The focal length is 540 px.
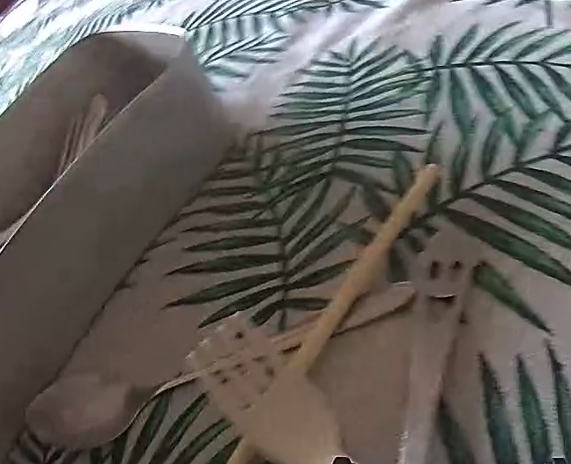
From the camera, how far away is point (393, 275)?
0.168 metres

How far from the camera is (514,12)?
0.787 ft

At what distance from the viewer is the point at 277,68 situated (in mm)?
273

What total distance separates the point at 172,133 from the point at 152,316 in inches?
2.77

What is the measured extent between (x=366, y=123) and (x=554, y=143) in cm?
7.6

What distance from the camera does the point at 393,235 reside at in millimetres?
175

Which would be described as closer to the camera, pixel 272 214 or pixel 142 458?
pixel 142 458

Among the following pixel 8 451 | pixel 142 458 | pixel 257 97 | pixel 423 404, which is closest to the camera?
pixel 423 404

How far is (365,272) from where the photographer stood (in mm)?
170

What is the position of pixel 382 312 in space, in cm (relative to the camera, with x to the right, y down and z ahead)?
(2.9, 2.4, 16.0)

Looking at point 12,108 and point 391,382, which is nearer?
point 391,382

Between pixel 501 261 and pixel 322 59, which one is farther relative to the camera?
pixel 322 59

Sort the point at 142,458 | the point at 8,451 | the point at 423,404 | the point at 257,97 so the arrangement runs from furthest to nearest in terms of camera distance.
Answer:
the point at 257,97 → the point at 8,451 → the point at 142,458 → the point at 423,404

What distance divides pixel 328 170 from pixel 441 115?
0.161ft

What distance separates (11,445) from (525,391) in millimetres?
195

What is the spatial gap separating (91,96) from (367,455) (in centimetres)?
24.9

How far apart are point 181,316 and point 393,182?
0.294 feet

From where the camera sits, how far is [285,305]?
0.177 meters

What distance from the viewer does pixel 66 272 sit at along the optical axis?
19.6 cm

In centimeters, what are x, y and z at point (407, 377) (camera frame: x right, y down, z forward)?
(3.4, 4.0, 14.5)

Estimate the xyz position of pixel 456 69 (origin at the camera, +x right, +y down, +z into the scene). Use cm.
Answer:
(7.0, -7.4, 22.3)

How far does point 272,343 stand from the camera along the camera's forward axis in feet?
0.557

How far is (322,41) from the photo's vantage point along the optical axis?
276 mm
